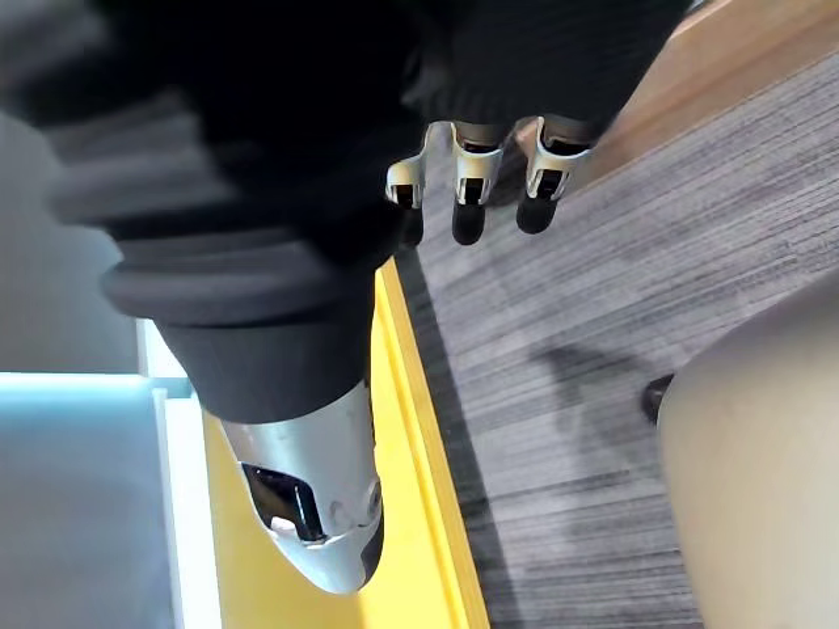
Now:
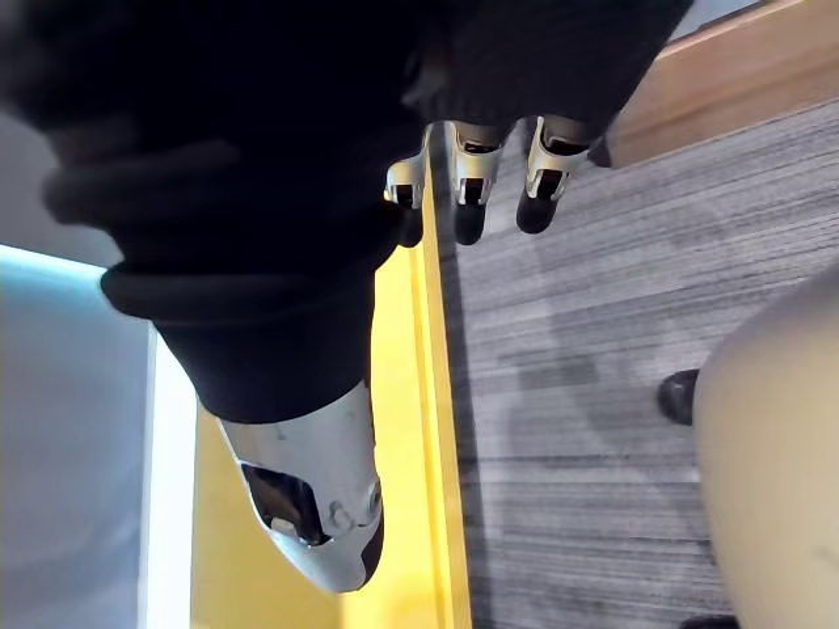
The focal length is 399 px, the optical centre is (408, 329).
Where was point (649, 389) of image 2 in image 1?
[633, 401]
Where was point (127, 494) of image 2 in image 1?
[156, 593]
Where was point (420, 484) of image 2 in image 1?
[425, 540]
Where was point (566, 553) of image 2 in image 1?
[591, 581]
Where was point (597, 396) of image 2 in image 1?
[586, 416]
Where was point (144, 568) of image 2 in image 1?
out of view
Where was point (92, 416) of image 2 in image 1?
[111, 520]
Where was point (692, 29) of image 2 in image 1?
hidden
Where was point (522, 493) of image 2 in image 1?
[536, 526]
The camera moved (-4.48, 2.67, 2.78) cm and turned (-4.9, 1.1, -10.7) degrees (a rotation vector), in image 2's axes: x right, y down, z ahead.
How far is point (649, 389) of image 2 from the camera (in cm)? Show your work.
In image 1: (633, 401)
Lens distortion: small
Corrected for the turn = (633, 401) rotated by (4.9, -1.1, 10.7) degrees = (606, 404)
Shift in x = 606 - 649 = -43 px
Pixels from centre = 606 - 408 = 198 px
Depth = (focal length * move right - pixels from centre * move ahead) / shift = (399 * (-4.48) - 198 * 2.78) / (-43) = (-1787.52 - 550.44) / (-43) = -2337.96 / (-43) = 54.4 cm
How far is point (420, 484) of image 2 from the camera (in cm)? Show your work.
In image 1: (425, 540)
Lens distortion: small
Corrected for the turn = (425, 540) rotated by (4.9, -1.1, 10.7) degrees = (382, 497)
Shift in x = 382 - 420 = -38 px
Pixels from centre = 382 - 408 = -26 px
Depth = (focal length * move right - pixels from centre * move ahead) / shift = (399 * (-4.48) - (-26) * 2.78) / (-38) = (-1787.52 - (-72.28)) / (-38) = -1715.24 / (-38) = 45.1 cm
